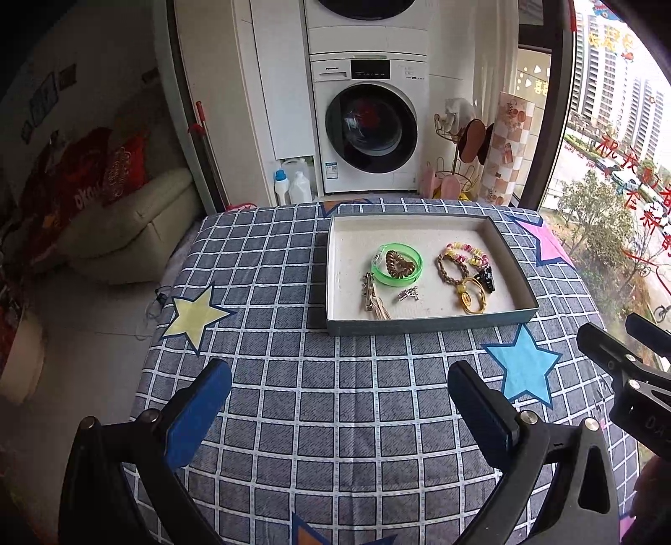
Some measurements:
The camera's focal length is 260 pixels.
- Tell me how far into the scene the tray at pixel <420, 327> sits, measured from the camera.
- Along the camera's viewing axis, the tray at pixel <420, 327> is 0.30 m out.
- Out of the spot at <356, 158> and the spot at <455, 302>, which is closer in?
- Weighing the spot at <356, 158> against the spot at <455, 302> for camera distance, the nearer is the spot at <455, 302>.
- how far is the tray at pixel <420, 327> from the spot at <455, 302> in real life
- The direct distance between the spot at <455, 302> and the tray at pixel <420, 327> works out to 0.08 m.
- For this image, determine the depth of the spot at <240, 390>.
- Judging by eye, the spot at <240, 390> is 0.27 m from the camera.
- Quick one: how much further out is the spot at <492, 92> than the spot at <221, 390>?
- The difference in camera distance, the spot at <492, 92> minus the spot at <221, 390>, is 0.77 m.
- Estimate the camera's range to the spot at <124, 289>.
- The camera is separated from the spot at <124, 289> by 1.13 m.
